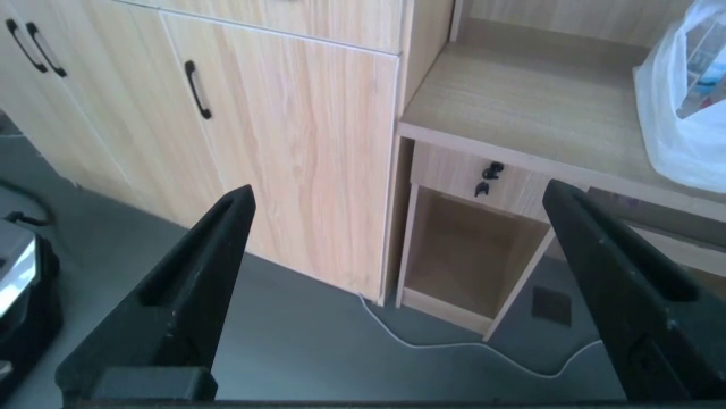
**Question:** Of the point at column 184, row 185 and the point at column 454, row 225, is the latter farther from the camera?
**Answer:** Yep

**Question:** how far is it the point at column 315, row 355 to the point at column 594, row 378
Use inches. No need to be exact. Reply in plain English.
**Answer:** Taking depth into account, the point at column 315, row 355 and the point at column 594, row 378 are 26 inches apart.

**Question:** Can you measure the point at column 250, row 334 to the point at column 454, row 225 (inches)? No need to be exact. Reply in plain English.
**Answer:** The distance of the point at column 250, row 334 from the point at column 454, row 225 is about 24 inches.

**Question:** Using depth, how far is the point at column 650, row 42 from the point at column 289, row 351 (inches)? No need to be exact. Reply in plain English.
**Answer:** The point at column 289, row 351 lies at a distance from the point at column 650, row 42 of about 39 inches.

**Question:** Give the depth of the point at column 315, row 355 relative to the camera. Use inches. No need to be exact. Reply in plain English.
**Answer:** The photo places the point at column 315, row 355 at a depth of 35 inches.

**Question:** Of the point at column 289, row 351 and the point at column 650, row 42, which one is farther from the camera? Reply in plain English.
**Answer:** Looking at the point at column 650, row 42 and the point at column 289, row 351, the one further back is the point at column 289, row 351.

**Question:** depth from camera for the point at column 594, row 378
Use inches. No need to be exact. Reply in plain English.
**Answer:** The distance between the camera and the point at column 594, row 378 comes out to 35 inches.

